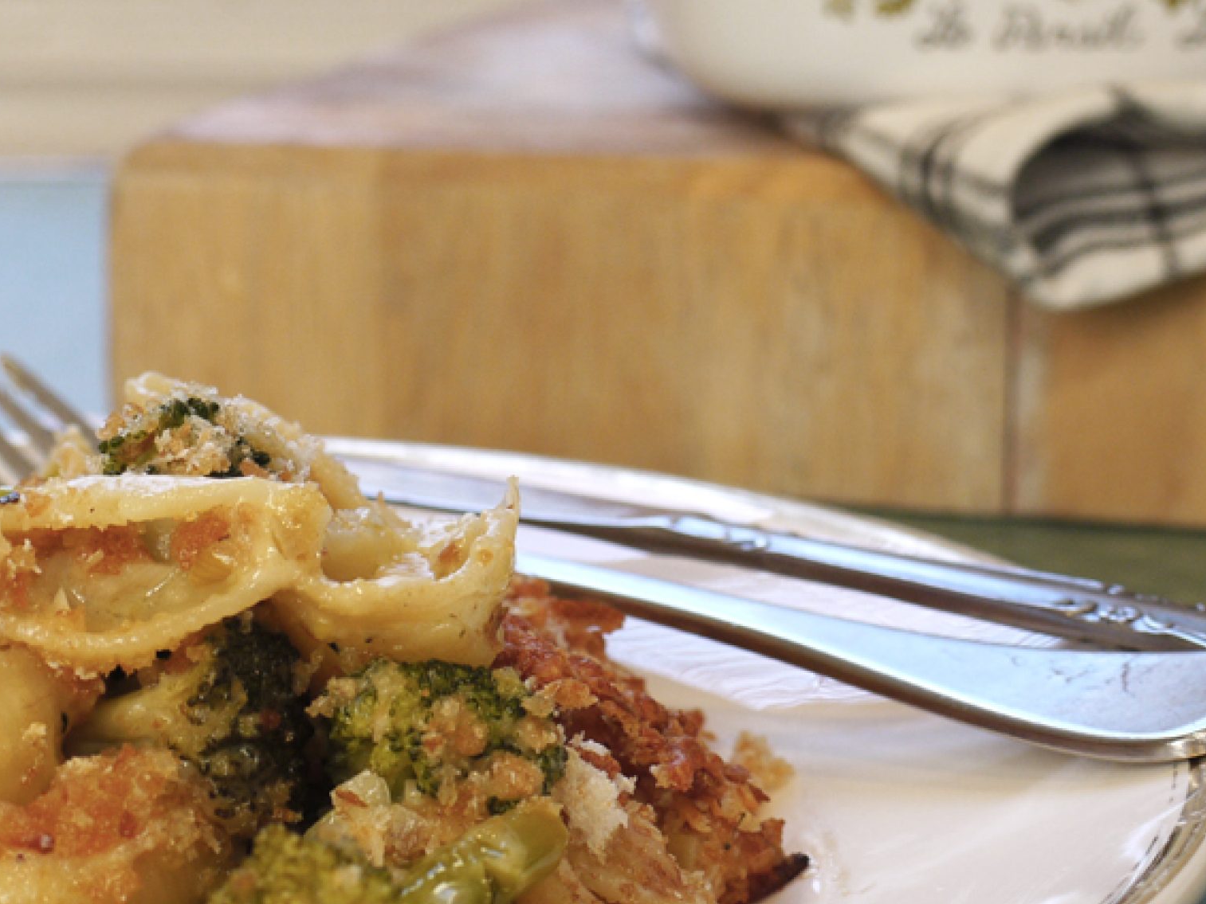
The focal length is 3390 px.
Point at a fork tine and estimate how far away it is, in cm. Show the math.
Location: (48, 397)
Opposite edges: (0, 355), (97, 440)
Size in the image = √((97 - 0)² + (440 - 355)²) = 129 px
Real size ≈ 2.0 cm
Depth = focal length × real size / size in the image = 3390 × 2.0 / 129 = 52.6 cm
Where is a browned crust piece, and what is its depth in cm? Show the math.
Location: (648, 746)
Opposite edges: (511, 590), (775, 890)
Size in the image = √((775 - 511)² + (890 - 590)²) = 400 px
Real size ≈ 4.6 cm
Depth = focal length × real size / size in the image = 3390 × 4.6 / 400 = 39.0 cm
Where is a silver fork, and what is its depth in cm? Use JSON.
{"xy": [817, 643], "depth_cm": 42.0}
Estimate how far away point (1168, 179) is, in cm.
61.6
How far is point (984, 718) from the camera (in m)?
0.40
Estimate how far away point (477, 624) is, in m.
0.38
